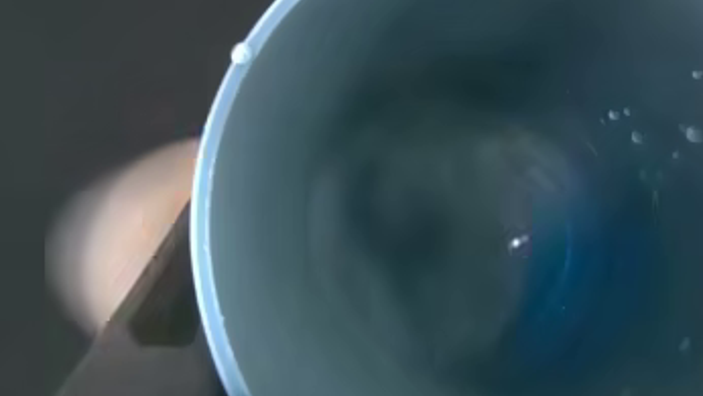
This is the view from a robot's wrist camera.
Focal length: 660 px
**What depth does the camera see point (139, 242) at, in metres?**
0.302 metres

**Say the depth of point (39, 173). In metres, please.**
0.283 metres

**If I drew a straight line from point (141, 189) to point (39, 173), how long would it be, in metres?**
0.040 metres

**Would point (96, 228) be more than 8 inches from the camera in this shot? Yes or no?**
Yes

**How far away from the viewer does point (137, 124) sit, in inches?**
12.0 inches

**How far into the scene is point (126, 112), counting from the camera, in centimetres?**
30.2 centimetres

